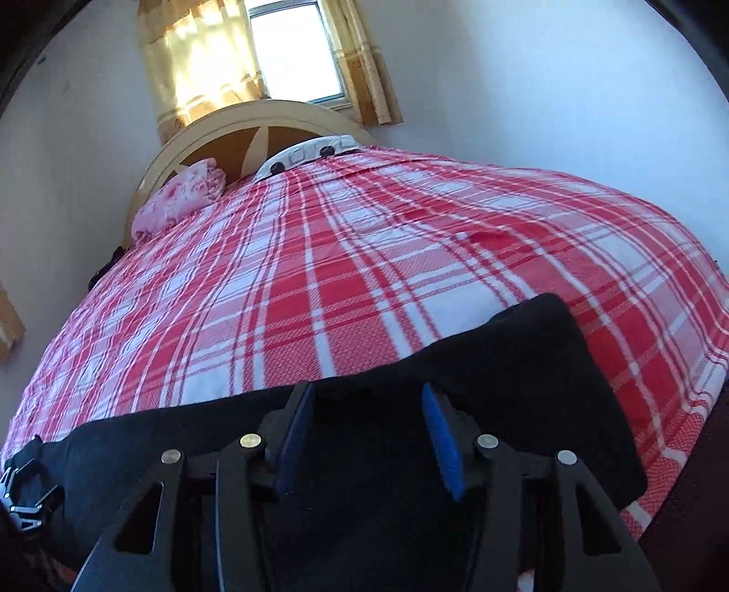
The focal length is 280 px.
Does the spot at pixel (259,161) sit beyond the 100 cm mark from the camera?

Yes

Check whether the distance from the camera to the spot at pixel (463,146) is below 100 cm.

No

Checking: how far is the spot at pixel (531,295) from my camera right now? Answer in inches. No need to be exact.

Around 6 in

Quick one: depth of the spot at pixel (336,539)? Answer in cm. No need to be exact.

Around 8 cm

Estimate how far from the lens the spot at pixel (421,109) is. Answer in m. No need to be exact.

Around 1.59 m

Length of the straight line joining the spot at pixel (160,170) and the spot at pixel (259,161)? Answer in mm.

Around 705 mm

